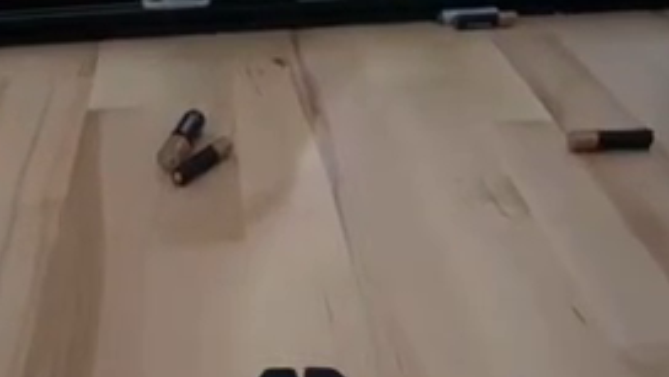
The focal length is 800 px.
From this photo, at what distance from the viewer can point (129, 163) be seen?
434mm

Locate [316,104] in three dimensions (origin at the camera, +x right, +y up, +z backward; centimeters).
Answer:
(-1.3, 5.1, -50.1)

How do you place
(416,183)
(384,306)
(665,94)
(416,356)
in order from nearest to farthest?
(416,356) → (384,306) → (416,183) → (665,94)

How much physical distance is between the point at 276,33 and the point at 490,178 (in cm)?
23.7

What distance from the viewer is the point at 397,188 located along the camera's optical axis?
418 millimetres

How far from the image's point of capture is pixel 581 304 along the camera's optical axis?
345mm

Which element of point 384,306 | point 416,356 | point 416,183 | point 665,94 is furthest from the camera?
point 665,94

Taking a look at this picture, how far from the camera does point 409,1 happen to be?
0.618 metres

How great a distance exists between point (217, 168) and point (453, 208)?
126 mm

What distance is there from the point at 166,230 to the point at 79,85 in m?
0.188

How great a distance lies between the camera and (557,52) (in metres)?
0.572

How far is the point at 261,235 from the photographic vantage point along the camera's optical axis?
0.380 meters

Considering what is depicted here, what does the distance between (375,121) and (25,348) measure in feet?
0.825

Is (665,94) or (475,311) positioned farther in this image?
(665,94)

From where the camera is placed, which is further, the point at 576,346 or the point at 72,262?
the point at 72,262

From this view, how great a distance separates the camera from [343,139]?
46.4 centimetres

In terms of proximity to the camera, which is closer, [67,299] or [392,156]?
[67,299]

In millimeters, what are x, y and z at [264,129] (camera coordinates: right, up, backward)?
(-42, 34, -472)

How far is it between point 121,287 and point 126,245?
33mm

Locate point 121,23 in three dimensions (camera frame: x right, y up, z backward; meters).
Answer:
(-0.158, 0.122, -0.587)

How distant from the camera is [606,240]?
386mm

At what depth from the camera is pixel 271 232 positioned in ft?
1.254

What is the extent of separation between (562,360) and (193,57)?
34.5 cm
